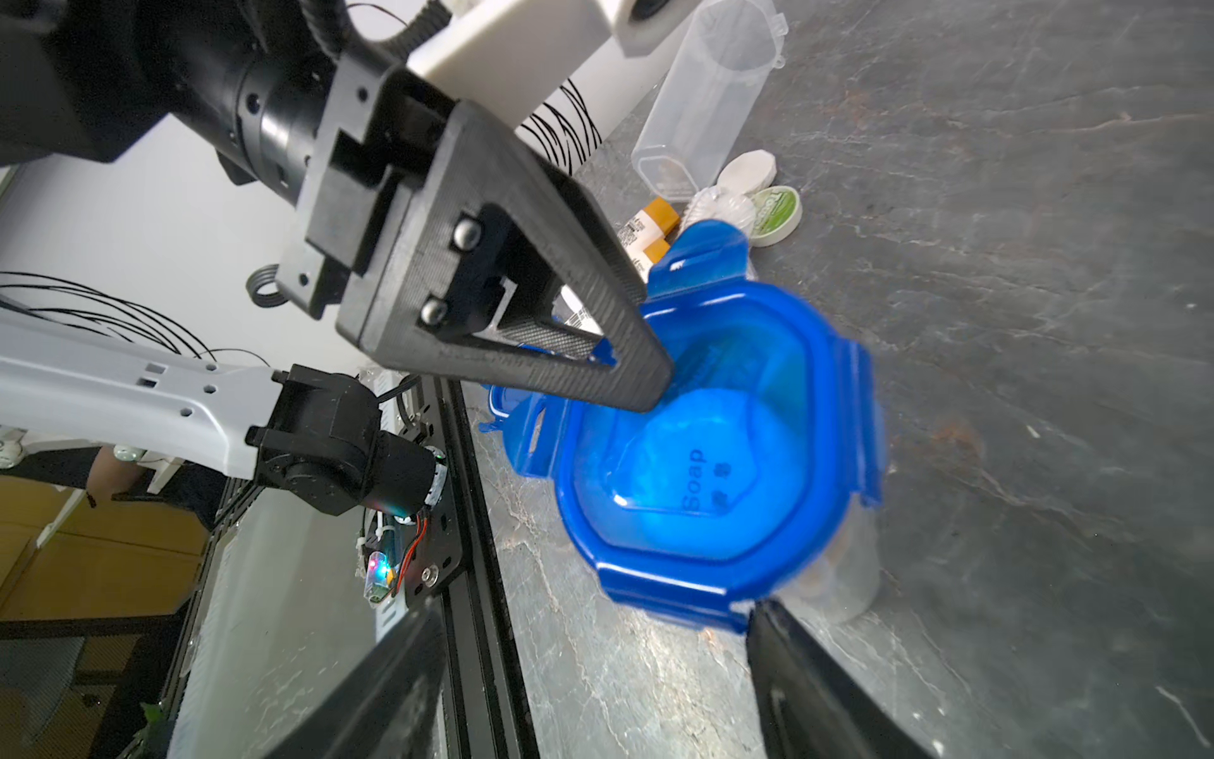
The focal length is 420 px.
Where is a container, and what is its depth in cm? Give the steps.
Pixel: (727, 56)
Endpoints: (666, 76), (748, 113)
Size in the image = sqrt((748 - 666)**2 + (113 - 76)**2) = 90 px
Actual size ~ 8.1 cm
Depth = focal length * actual size / size in the image = 420 * 8.1 / 90 = 37.8 cm
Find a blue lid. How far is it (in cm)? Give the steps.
Pixel: (705, 491)
Endpoints: (583, 555), (827, 323)
Size in the image = sqrt((827 - 583)**2 + (555 - 323)**2) = 337 px
Actual size ~ 8.3 cm
Depth = focal length * actual size / size in the image = 420 * 8.3 / 337 = 10.3 cm
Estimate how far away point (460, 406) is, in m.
0.464
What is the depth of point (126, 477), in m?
0.984
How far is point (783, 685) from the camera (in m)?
0.078
